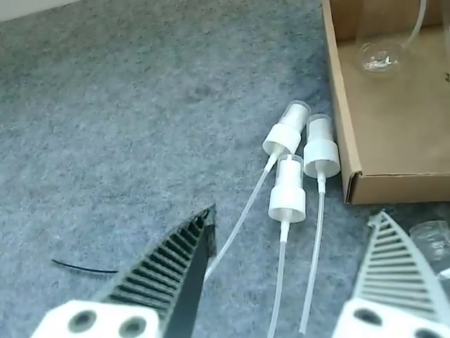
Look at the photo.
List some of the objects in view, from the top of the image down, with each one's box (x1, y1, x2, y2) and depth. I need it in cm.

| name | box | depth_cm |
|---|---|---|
| cardboard box | [322, 0, 450, 204] | 21.4 |
| white spray pump | [204, 101, 311, 281] | 21.6 |
| white spray pump | [300, 114, 340, 334] | 20.0 |
| white spray pump | [267, 154, 306, 338] | 19.0 |

